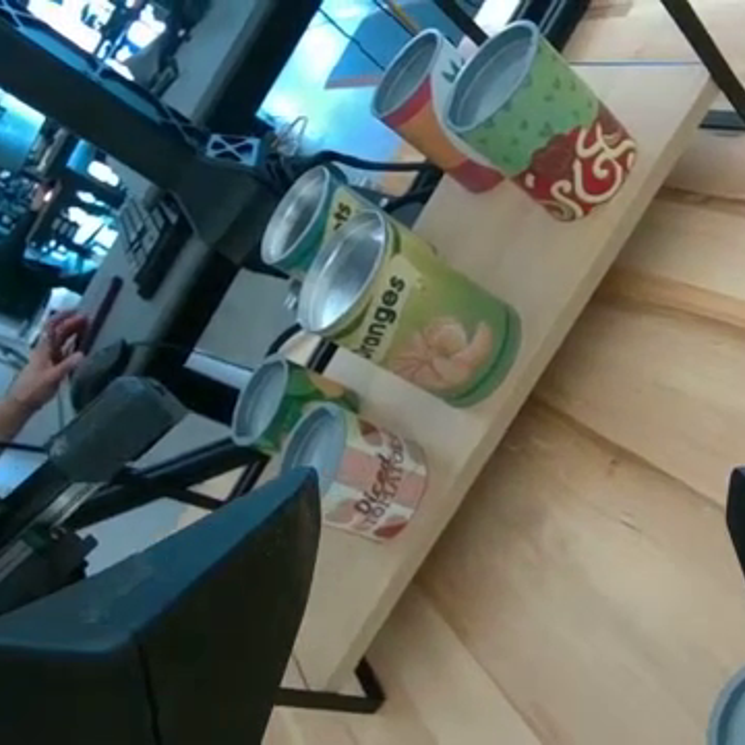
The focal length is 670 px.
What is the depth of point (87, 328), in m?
1.07
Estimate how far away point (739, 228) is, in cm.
35.0
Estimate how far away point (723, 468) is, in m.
0.30
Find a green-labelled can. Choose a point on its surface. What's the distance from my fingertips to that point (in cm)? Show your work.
Where the fingertips would meet: pixel (535, 492), depth ~ 10.9 cm
Green-labelled can: pixel (321, 203), depth ~ 38.7 cm
Forward = object depth - fingertip depth = 38.7 - 10.9 = 27.8 cm
Right of the fingertips ~ -9.6 cm
Down from the fingertips ~ -11.9 cm
Distance = sqrt(forward**2 + right**2 + down**2) = sqrt(27.8**2 + (-9.6)**2 + (-11.9)**2) = 31.7 cm
